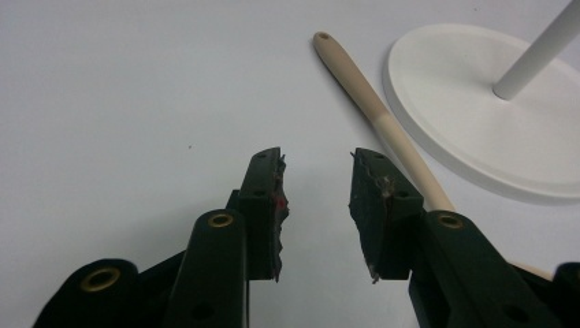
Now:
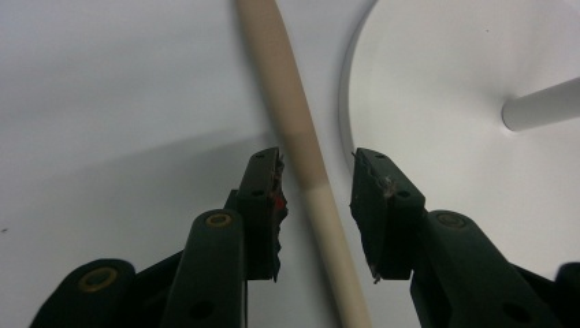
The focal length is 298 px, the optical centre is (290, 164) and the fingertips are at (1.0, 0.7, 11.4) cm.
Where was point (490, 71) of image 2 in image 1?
[474, 71]
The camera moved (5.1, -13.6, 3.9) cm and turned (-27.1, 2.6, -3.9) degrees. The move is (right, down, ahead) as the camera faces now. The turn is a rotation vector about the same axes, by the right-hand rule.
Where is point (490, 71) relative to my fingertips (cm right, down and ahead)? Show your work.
In image 1: (474, 71)
Lens distortion: small
Corrected for the turn = (474, 71) rotated by (27.1, -2.6, 3.9) degrees = (522, -102)
Shift in y = -102 - 71 = -173 px
Pixels from centre = -102 - 164 = -266 px
Depth = (focal length · move down - pixels from centre · move ahead) / shift = (298 · (-13.6) - (-266) · 3.9) / (-173) = (-4052.8 - (-1037.4)) / (-173) = -3015.4 / (-173) = 17.4 cm
Right of the camera = (x - centre x) · depth / focal length = (490 - 290) · 17.4 / 298 = 11.7 cm
Down from the camera = (y - centre y) · depth / focal length = (71 - 164) · 17.4 / 298 = -5.4 cm
Offset = (right, down, depth) - fingertips = (11.7, -5.4, 17.4) - (1.0, 0.7, 11.4) = (10.7, -6.1, 6.0) cm
Would closing now pinch that exact spot? no
